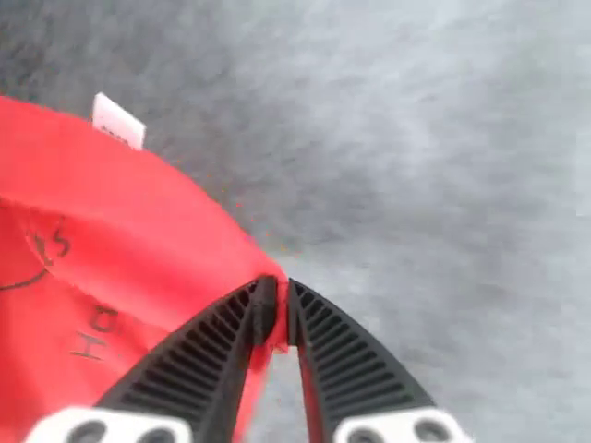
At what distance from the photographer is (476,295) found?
25.0 centimetres

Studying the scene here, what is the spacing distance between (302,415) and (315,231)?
112 mm

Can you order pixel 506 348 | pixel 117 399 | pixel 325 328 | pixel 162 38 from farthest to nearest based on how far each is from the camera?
pixel 506 348 > pixel 162 38 > pixel 325 328 > pixel 117 399

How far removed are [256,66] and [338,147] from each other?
57 mm

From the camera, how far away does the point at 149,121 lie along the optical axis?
20.3 centimetres

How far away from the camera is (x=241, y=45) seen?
20.1 cm

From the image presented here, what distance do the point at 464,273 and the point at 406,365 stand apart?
65 millimetres

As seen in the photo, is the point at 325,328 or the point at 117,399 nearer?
the point at 117,399

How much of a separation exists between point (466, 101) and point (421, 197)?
0.183 feet

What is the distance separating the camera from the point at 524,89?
0.744 ft

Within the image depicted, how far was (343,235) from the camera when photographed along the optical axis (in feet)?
0.755

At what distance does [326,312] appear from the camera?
11.6 centimetres

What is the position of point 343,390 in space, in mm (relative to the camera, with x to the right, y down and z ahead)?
(8, 35, 86)

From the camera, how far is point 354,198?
22.6 cm

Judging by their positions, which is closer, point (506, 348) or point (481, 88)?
point (481, 88)

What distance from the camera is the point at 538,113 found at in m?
0.231

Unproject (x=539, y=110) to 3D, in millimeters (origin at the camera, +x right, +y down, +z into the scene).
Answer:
(130, -62, 231)

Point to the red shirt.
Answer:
(120, 258)

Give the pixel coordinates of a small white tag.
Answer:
[118, 120]
